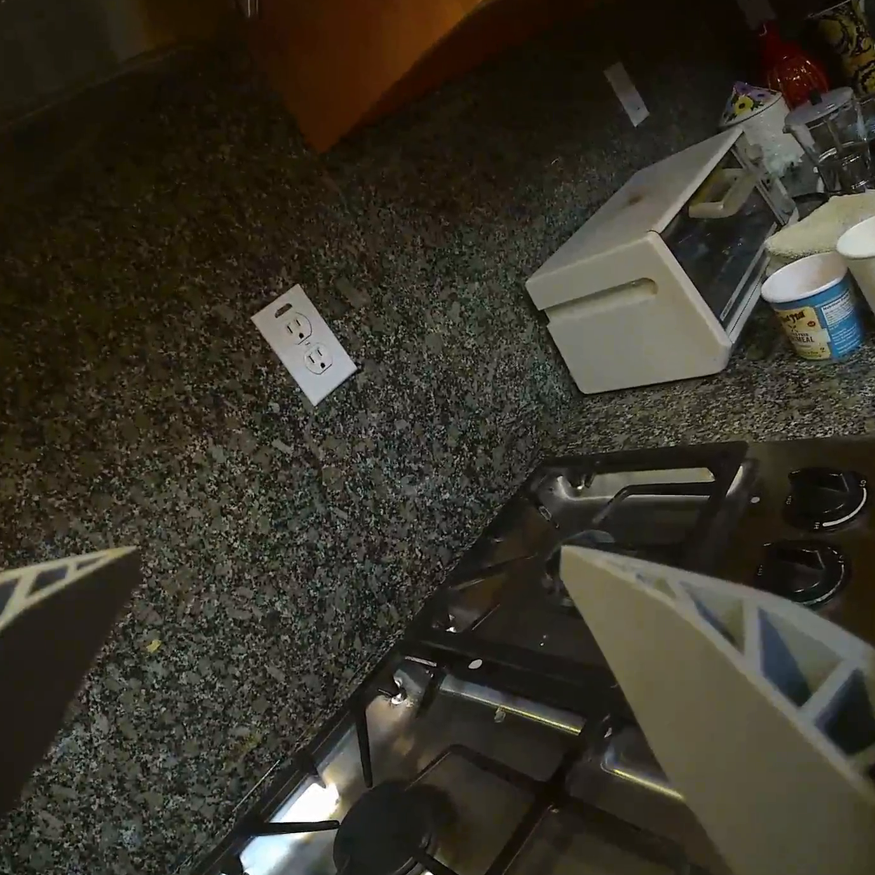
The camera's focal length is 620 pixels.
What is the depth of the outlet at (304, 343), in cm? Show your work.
Actual size ≈ 11.2 cm
Edge pixels: (274, 300), (336, 387)
Size in the image = √((336 - 274)² + (387 - 300)²) = 107 px
Depth = focal length · actual size / size in the image = 620 · 11.2 / 107 = 64.9 cm
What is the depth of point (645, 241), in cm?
65.0
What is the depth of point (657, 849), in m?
0.305
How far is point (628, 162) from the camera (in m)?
0.997
